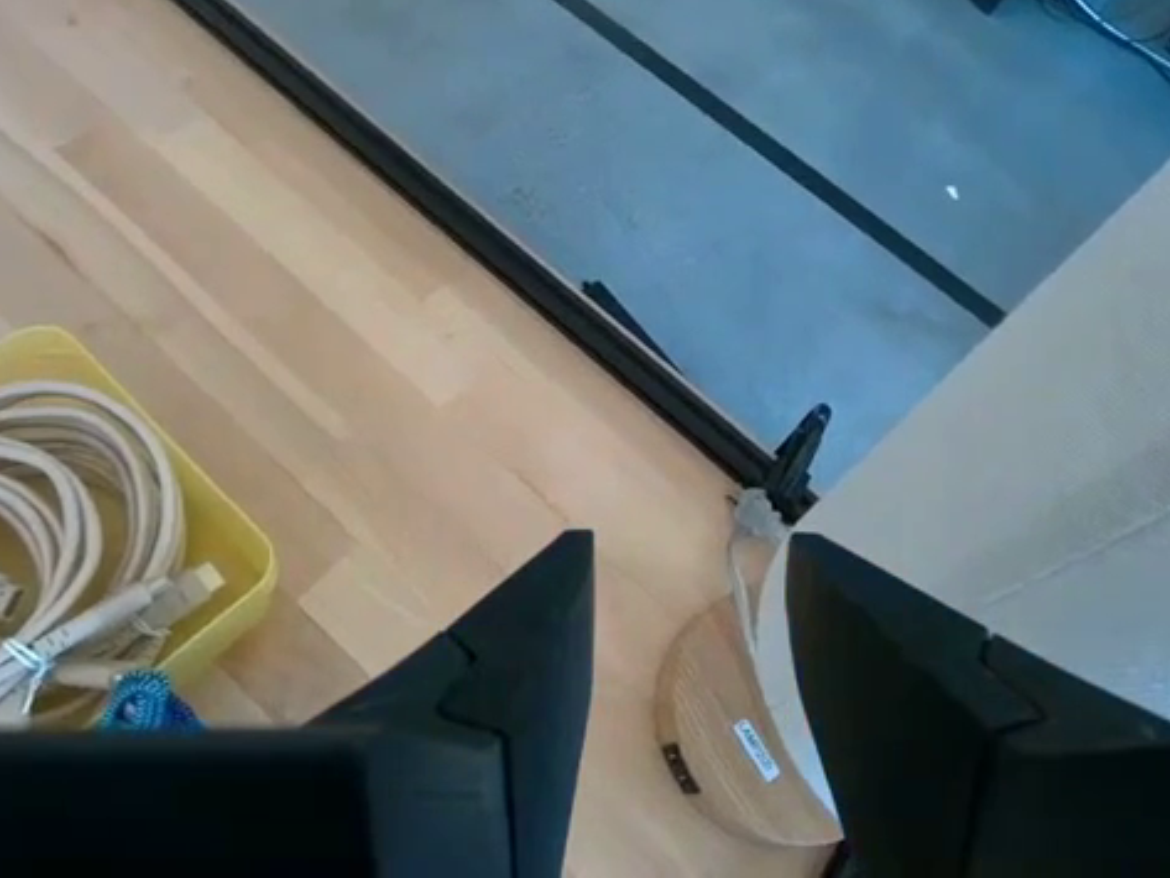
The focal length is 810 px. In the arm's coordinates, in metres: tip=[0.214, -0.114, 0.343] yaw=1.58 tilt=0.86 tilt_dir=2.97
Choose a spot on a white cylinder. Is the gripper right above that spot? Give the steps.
White cylinder: at (1139, 490)
Spot straight below the gripper: (503, 773)
Offset right in the image ≈ 0.086 m
Offset up in the image ≈ 0.022 m
Image right, in the arm's axes = (cos(yaw), sin(yaw)) = (cos(1.58), sin(1.58)) = (-0.009, 1.000)
Image up, in the arm's axes = (-sin(yaw), cos(yaw)) = (-1.000, -0.009)
Move = offset right × image right + offset up × image up = 0.086 × (-0.009, 1.000) + 0.022 × (-1.000, -0.009) = (-0.023, 0.086) m
Goal = tip + move = (0.214, -0.114) + (-0.023, 0.086) = (0.191, -0.028) m
Length of the move = √((-0.023)² + 0.086²) = 0.089 m
Lined up (within 0.02 m)? 0.089 ≥ 0.02, so no
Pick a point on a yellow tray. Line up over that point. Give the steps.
Yellow tray: at (40, 354)
Spot straight below the gripper: (503, 773)
Offset right in the image ≈ -0.256 m
Offset up in the image ≈ 0.189 m
Image right, in the arm's axes = (cos(yaw), sin(yaw)) = (cos(1.58), sin(1.58)) = (-0.009, 1.000)
Image up, in the arm's axes = (-sin(yaw), cos(yaw)) = (-1.000, -0.009)
Move = offset right × image right + offset up × image up = -0.256 × (-0.009, 1.000) + 0.189 × (-1.000, -0.009) = (-0.187, -0.258) m
Goal = tip + move = (0.214, -0.114) + (-0.187, -0.258) = (0.027, -0.372) m
Length of the move = √((-0.187)² + (-0.258)²) = 0.319 m
Lined up before moving (within 0.02 m)? 0.319 ≥ 0.02, so no
